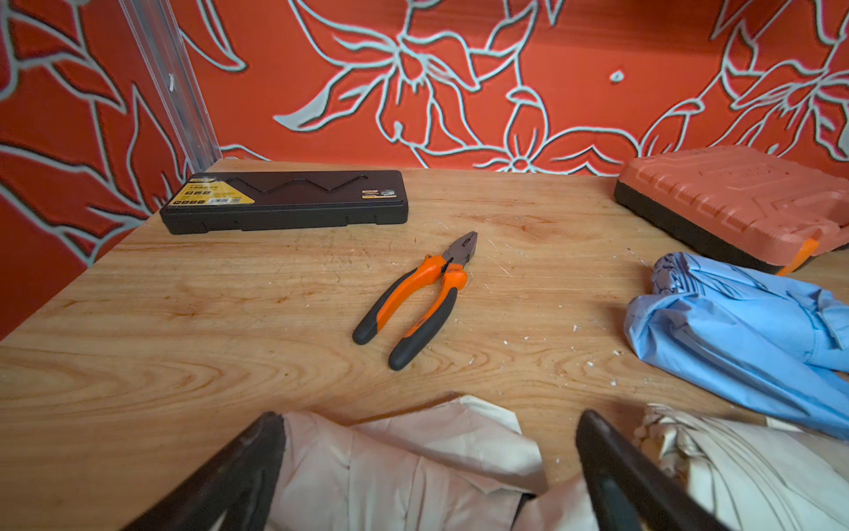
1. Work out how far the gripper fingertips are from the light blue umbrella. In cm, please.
21.2 cm
